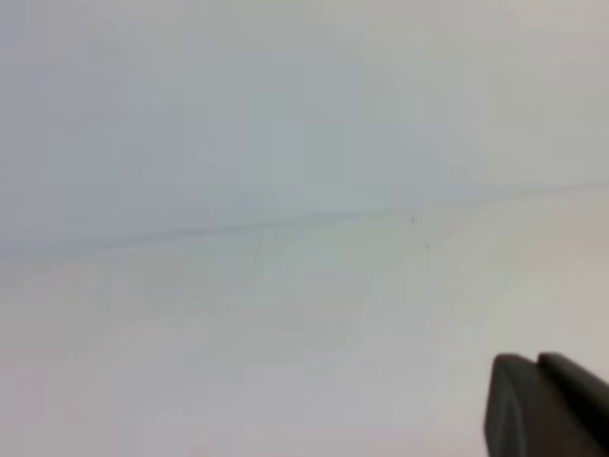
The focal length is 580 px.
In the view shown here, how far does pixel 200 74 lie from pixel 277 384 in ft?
1.01

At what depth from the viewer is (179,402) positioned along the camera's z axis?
386 millimetres

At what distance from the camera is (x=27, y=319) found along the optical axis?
1.536ft

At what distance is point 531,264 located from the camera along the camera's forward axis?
0.54 metres

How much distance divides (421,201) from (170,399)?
376mm

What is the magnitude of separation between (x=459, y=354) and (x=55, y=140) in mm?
409

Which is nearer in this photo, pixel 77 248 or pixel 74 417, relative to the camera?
pixel 74 417

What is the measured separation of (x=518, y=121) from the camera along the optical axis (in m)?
0.61

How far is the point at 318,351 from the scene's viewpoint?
43.2cm

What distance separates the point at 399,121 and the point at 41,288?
1.247ft

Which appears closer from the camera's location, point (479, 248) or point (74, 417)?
point (74, 417)

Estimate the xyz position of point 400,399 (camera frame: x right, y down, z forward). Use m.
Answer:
(0.071, 0.103, 0.391)

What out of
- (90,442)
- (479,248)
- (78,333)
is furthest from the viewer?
(479,248)

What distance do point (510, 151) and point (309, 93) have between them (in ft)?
0.76

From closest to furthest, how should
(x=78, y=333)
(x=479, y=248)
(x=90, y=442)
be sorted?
1. (x=90, y=442)
2. (x=78, y=333)
3. (x=479, y=248)

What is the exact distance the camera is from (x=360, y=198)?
2.078 feet

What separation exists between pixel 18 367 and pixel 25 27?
0.30m

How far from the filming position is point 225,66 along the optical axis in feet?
1.80

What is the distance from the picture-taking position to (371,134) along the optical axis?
0.60 m

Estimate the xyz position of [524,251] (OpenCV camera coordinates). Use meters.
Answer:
(0.221, 0.006, 0.558)

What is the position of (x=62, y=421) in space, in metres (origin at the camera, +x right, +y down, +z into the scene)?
(-0.147, 0.112, 0.372)

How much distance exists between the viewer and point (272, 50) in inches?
21.65
